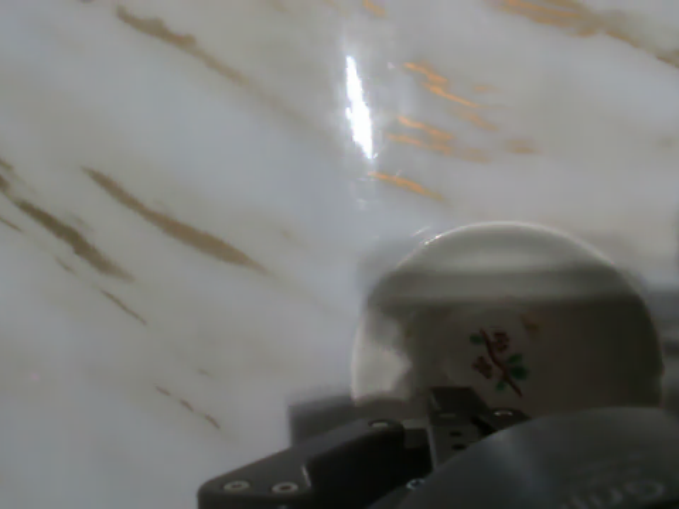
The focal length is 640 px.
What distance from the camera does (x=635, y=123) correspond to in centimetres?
22.2

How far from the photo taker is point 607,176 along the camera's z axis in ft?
0.734

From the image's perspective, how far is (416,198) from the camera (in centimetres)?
22.9

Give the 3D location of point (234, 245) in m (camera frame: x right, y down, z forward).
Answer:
(-0.039, -0.003, 0.235)

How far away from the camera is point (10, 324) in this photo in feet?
0.803

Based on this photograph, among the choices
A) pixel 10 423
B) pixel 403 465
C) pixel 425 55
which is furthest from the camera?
pixel 10 423

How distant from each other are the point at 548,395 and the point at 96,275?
0.172 meters

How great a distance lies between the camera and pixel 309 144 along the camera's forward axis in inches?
9.07

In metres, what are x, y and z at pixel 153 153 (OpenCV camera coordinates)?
(-0.068, -0.037, 0.235)

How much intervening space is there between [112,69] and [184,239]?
66 mm

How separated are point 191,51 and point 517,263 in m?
0.139

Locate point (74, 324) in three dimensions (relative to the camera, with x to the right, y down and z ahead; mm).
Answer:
(-100, 26, 243)

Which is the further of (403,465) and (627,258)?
(627,258)

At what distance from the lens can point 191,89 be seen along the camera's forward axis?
0.761 feet

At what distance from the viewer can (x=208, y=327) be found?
0.239 meters

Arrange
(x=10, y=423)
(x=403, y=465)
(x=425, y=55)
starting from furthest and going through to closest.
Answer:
(x=10, y=423) > (x=425, y=55) > (x=403, y=465)

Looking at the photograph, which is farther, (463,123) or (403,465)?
(463,123)

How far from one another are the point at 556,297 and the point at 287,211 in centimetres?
10.1

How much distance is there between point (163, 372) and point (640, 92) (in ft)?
0.650

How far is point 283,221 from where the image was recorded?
0.765 feet

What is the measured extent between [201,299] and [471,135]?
11.5 centimetres

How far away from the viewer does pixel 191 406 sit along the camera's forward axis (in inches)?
9.50
